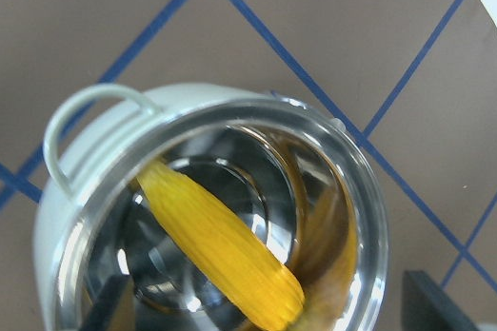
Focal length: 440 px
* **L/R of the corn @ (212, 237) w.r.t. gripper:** left
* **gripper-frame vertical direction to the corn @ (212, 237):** down
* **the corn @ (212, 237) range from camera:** 31.9 centimetres
